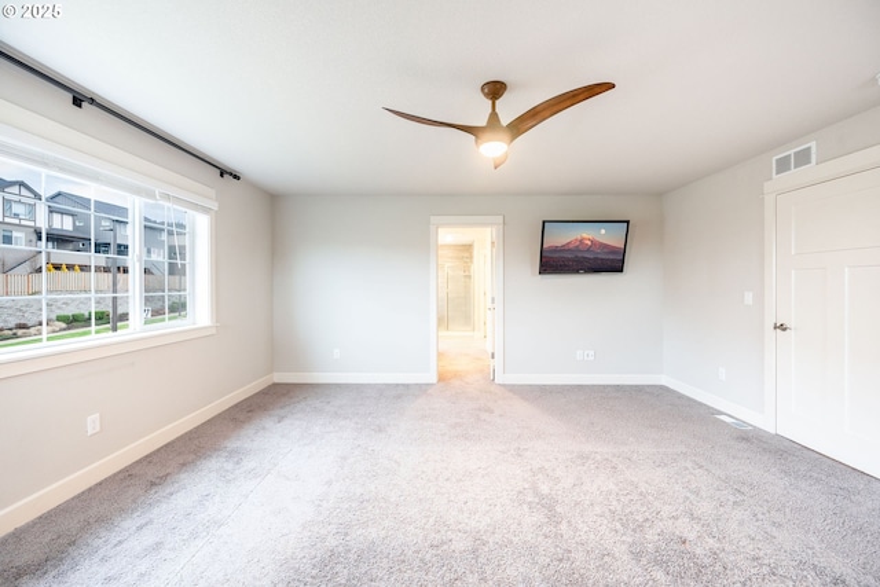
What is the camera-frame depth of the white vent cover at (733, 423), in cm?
311.7
